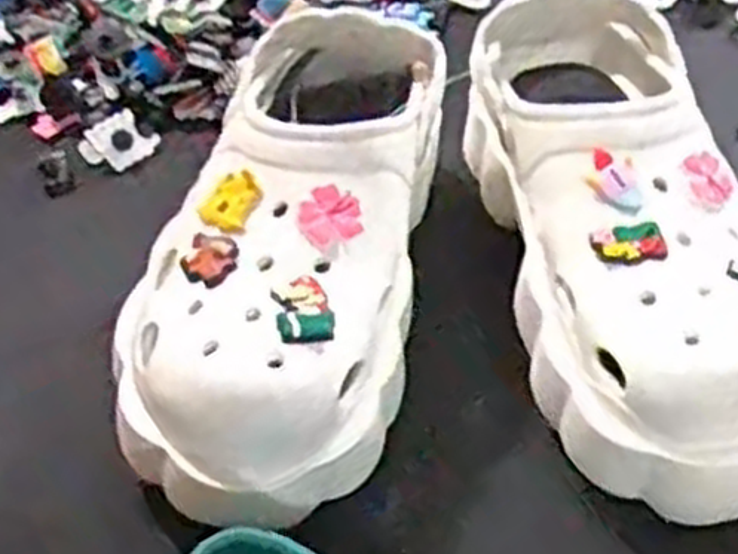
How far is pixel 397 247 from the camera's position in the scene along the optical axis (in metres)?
0.483

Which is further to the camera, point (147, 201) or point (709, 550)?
point (147, 201)

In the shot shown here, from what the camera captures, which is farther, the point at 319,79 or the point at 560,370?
the point at 319,79

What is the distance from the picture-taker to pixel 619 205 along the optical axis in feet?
1.517

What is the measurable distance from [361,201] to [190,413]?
0.110 m

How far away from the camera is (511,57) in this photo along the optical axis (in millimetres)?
569

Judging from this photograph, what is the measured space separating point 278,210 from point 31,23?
0.940ft

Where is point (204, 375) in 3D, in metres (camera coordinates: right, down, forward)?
(-0.061, 0.037, 0.425)

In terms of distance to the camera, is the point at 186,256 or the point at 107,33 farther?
the point at 107,33

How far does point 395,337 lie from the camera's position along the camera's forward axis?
48.1cm

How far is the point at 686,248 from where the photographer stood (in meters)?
0.454

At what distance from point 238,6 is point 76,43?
0.319ft

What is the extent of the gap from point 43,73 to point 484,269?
0.292 m

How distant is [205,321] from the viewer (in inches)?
17.45

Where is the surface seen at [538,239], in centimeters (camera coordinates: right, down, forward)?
(7.3, -1.6, 49.2)

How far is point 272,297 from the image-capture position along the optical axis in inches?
17.55

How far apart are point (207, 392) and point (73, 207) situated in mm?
241

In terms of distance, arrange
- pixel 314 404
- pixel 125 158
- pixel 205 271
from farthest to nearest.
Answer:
pixel 125 158 → pixel 205 271 → pixel 314 404

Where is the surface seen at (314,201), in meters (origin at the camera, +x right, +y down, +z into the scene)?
(-0.023, -0.031, 0.468)

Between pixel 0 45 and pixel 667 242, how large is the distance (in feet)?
1.398

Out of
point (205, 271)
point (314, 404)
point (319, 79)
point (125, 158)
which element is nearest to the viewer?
point (314, 404)

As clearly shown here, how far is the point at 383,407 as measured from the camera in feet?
1.522

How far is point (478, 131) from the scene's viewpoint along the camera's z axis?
575 mm
